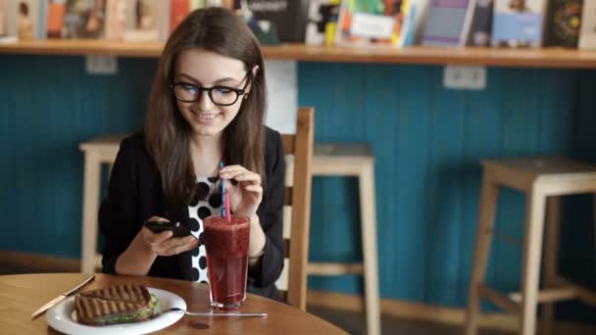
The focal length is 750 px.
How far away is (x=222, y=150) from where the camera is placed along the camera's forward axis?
1562mm

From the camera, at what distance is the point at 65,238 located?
352 cm

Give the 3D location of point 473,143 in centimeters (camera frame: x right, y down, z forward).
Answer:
(68, -9, 288)

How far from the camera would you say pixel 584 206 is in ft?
9.12

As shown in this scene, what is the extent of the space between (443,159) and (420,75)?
336 millimetres

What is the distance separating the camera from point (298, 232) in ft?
4.71

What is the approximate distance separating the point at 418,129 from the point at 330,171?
0.52 meters

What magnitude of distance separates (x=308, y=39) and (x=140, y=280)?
1952 mm

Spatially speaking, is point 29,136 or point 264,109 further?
point 29,136

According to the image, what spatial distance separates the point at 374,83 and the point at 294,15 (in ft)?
1.37

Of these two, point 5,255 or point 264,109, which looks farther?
point 5,255

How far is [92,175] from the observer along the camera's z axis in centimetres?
285

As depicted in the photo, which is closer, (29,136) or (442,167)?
(442,167)

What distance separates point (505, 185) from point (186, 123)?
1498 millimetres

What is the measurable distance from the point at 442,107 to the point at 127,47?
3.98 feet

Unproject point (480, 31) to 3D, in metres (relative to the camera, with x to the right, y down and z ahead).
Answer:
(0.71, -0.53, 2.91)

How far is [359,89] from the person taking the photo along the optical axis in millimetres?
2971

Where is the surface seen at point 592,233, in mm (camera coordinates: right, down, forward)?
(1095, 246, 2795)

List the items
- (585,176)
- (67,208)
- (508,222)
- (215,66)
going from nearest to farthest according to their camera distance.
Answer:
(215,66), (585,176), (508,222), (67,208)

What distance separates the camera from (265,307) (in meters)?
1.11

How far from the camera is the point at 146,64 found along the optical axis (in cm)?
321

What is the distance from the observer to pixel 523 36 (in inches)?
112

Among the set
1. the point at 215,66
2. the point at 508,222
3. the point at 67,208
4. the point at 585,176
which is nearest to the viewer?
the point at 215,66
